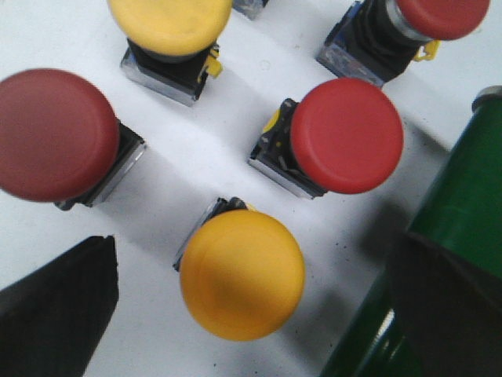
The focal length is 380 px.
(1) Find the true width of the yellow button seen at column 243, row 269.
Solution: 3.8 cm
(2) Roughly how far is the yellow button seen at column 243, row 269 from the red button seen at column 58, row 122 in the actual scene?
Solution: 6.7 cm
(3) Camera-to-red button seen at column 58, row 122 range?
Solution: 10.9 cm
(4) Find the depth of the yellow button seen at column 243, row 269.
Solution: 11.4 cm
